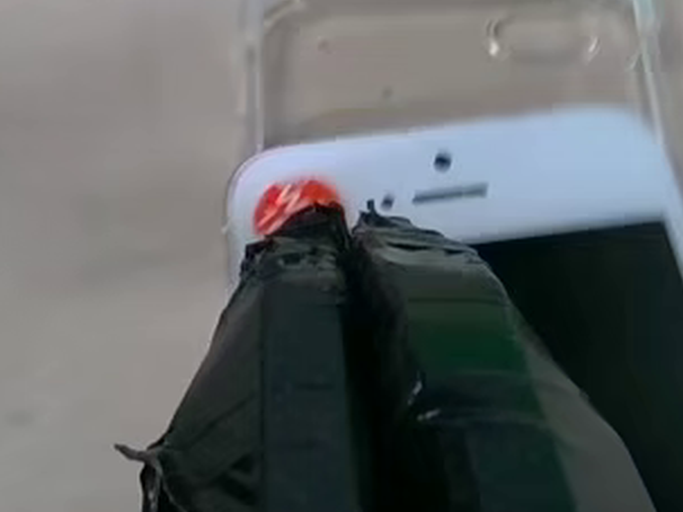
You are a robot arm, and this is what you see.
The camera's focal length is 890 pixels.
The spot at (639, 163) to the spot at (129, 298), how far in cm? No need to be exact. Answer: Best guess: 7 cm.
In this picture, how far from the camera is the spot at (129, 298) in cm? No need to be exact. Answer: Roughly 11 cm.
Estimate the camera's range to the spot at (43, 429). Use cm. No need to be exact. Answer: I'd say 11 cm.
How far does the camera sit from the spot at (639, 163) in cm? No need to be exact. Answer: Around 12 cm.
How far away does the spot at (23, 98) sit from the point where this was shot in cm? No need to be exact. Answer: Looks like 12 cm.
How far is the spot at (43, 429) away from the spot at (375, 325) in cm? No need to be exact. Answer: Close to 5 cm.
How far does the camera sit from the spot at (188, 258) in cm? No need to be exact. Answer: Depth: 12 cm.
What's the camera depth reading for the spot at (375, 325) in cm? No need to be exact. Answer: I'd say 7 cm.
